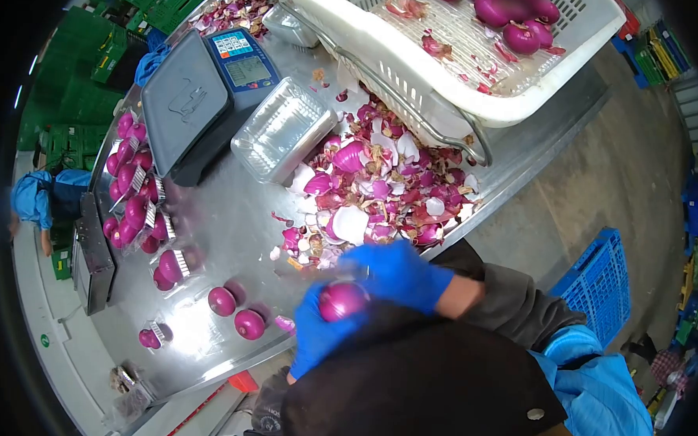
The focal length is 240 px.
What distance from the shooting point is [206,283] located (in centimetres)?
56.3

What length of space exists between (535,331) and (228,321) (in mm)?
670

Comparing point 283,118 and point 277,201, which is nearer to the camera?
point 283,118

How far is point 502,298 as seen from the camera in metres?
0.231

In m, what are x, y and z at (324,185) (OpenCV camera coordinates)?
(-0.044, -0.058, 0.435)

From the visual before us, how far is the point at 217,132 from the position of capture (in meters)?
0.427

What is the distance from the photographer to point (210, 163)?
0.545 meters

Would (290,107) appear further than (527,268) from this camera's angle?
No

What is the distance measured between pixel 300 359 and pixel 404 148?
1.207 ft

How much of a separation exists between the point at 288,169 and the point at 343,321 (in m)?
0.287

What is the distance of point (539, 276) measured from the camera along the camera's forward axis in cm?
134.6

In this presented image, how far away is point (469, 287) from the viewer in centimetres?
27.7

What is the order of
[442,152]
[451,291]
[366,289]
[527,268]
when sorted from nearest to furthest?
1. [451,291]
2. [366,289]
3. [442,152]
4. [527,268]

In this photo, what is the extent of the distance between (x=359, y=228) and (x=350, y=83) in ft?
0.780

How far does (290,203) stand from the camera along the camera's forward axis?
1.606 ft

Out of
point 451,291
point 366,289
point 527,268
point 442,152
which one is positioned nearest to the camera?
point 451,291

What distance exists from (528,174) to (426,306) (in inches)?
13.58

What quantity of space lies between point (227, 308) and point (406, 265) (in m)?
0.458

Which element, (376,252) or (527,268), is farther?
(527,268)

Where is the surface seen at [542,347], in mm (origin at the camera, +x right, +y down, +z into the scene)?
(226, 153, 185)

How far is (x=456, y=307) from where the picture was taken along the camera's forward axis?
27.2 cm

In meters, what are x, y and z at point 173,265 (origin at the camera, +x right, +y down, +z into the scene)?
(-0.468, 0.123, 0.511)

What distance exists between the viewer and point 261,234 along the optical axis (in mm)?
508
